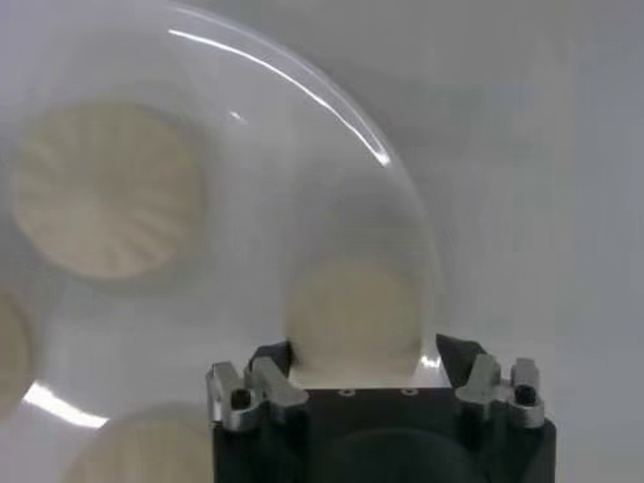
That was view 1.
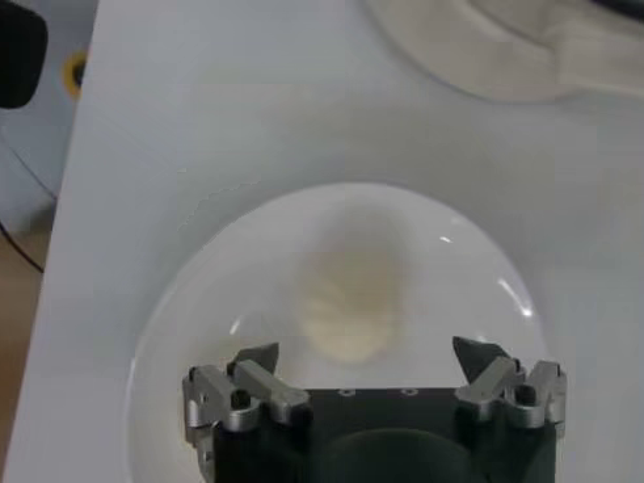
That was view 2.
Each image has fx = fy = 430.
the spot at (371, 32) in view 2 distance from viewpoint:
13 inches
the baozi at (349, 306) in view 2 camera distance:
13 inches
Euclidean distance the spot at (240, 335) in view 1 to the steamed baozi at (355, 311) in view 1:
3 inches
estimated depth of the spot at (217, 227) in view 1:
9 inches
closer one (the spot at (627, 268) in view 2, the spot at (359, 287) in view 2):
the spot at (359, 287) in view 2
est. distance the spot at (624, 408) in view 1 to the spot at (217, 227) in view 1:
12 inches
